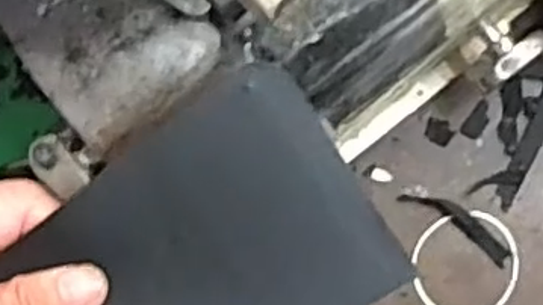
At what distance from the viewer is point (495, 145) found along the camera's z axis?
0.439 m

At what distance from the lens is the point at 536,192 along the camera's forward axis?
0.436 m

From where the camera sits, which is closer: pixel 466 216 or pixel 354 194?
pixel 354 194

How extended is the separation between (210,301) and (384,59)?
0.112m

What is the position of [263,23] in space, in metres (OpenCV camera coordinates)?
(-0.003, -0.044, 0.316)

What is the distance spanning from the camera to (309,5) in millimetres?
316

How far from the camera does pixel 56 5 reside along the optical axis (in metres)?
0.320

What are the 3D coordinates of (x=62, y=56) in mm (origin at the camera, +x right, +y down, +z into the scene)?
(-73, -33, 316)

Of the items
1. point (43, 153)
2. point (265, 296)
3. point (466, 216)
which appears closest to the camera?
point (265, 296)

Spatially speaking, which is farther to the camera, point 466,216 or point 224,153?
point 466,216

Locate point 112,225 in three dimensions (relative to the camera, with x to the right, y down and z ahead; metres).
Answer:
(-0.052, 0.024, 0.291)

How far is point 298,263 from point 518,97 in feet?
0.637

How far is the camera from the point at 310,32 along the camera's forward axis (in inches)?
12.51

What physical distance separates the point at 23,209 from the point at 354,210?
108 mm

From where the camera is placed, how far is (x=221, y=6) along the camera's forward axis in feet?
0.985

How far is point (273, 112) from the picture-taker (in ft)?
0.957

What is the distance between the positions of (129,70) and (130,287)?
0.076 metres

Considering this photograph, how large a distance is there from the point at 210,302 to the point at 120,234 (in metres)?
0.037

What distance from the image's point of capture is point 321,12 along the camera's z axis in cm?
31.6

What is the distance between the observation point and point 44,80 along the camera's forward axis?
0.316m

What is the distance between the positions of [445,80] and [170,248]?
19.0 centimetres

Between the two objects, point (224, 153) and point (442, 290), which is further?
point (442, 290)

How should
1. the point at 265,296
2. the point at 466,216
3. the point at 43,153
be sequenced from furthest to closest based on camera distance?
1. the point at 466,216
2. the point at 43,153
3. the point at 265,296
